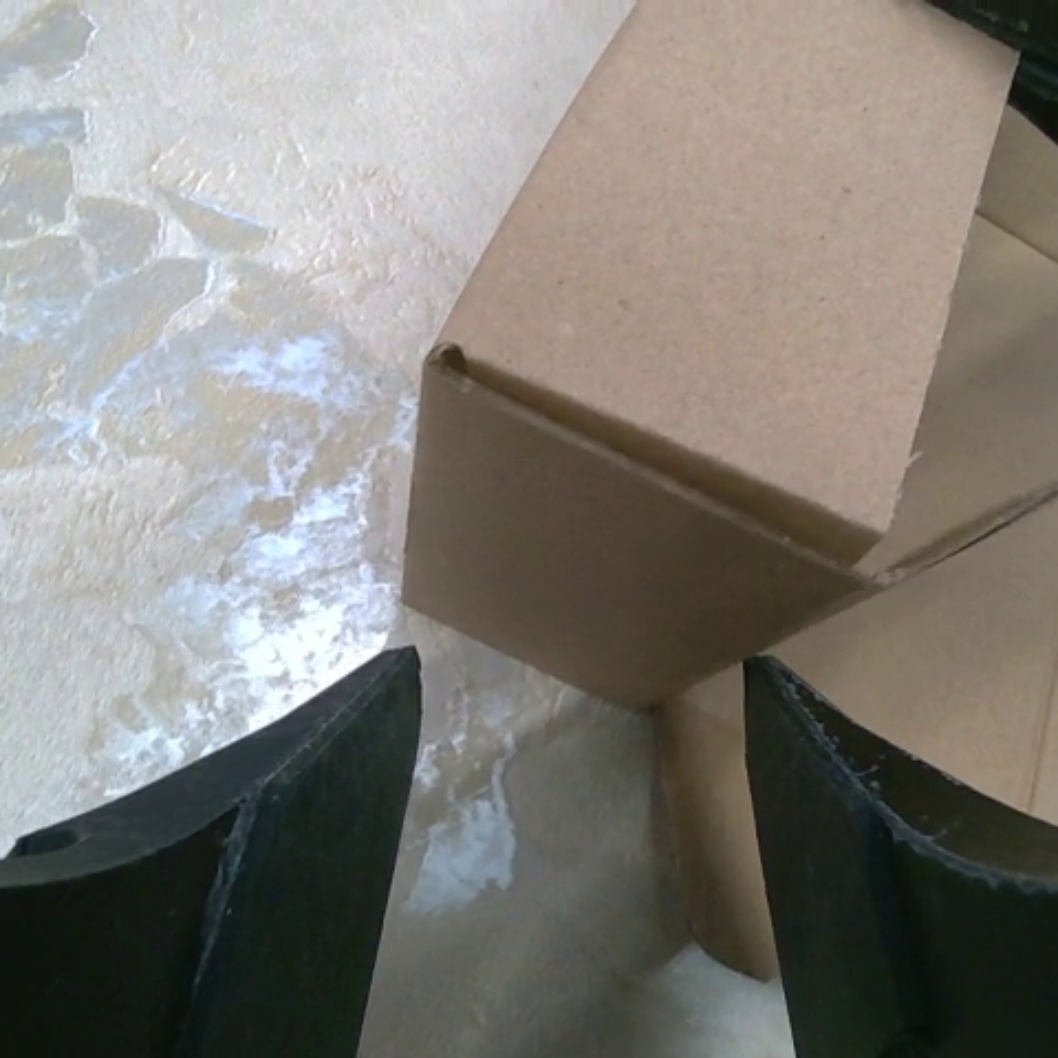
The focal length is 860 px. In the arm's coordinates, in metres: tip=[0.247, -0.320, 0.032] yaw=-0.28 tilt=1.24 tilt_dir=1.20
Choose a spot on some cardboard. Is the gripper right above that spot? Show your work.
Cardboard: pixel (695, 325)
Where the gripper would land: (581, 678)
Offset right in the picture ≈ -0.005 m, after correcting for the viewing angle (in raw pixels, the point is right of the landing spot)
Offset up in the picture ≈ 0.020 m
Picture right, in the arm's axes = (cos(yaw), sin(yaw)) = (cos(-0.28), sin(-0.28)) = (0.961, -0.276)
Picture up, in the arm's axes = (-sin(yaw), cos(yaw)) = (0.276, 0.961)
Move = offset right · picture right + offset up · picture up = -0.005 · (0.961, -0.276) + 0.020 · (0.276, 0.961) = (0.001, 0.021) m
Target = tip + move = (0.247, -0.320) + (0.001, 0.021) = (0.248, -0.299) m
Length of the move = √(0.001² + 0.021²) = 0.021 m
Lined up (within 0.02 m)? 0.021 ≥ 0.02, so no
